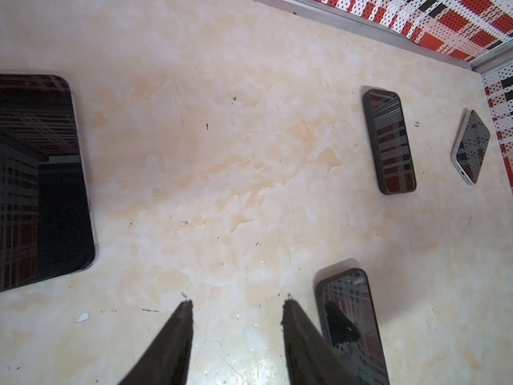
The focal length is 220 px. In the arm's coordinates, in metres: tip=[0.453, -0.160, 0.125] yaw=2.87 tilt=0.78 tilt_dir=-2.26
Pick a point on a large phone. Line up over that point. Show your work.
Large phone: at (22, 180)
Going straight down, the gripper lands at: (189, 279)
Offset right in the picture ≈ -0.126 m
Offset up in the picture ≈ 0.072 m
Picture right, in the arm's axes = (cos(yaw), sin(yaw)) = (cos(2.87), sin(2.87)) = (-0.963, 0.268)
Picture up, in the arm's axes = (-sin(yaw), cos(yaw)) = (-0.268, -0.963)
Move = offset right × picture right + offset up × picture up = -0.126 × (-0.963, 0.268) + 0.072 × (-0.268, -0.963) = (0.102, -0.103) m
Goal = tip + move = (0.453, -0.160) + (0.102, -0.103) = (0.555, -0.263) m
Length of the move = √(0.102² + (-0.103)²) = 0.145 m
Already lined up (within 0.02 m)? 0.145 ≥ 0.02, so no
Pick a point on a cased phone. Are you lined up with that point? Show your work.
Cased phone: at (389, 141)
Going straight down, the gripper lands at: (189, 279)
Offset right in the picture ≈ 0.281 m
Offset up in the picture ≈ 0.165 m
Picture right, in the arm's axes = (cos(yaw), sin(yaw)) = (cos(2.87), sin(2.87)) = (-0.963, 0.268)
Picture up, in the arm's axes = (-sin(yaw), cos(yaw)) = (-0.268, -0.963)
Move = offset right × picture right + offset up × picture up = 0.281 × (-0.963, 0.268) + 0.165 × (-0.268, -0.963) = (-0.315, -0.084) m
Goal = tip + move = (0.453, -0.160) + (-0.315, -0.084) = (0.138, -0.244) m
Length of the move = √((-0.315)² + (-0.084)²) = 0.326 m
Lined up (within 0.02 m)? 0.326 ≥ 0.02, so no
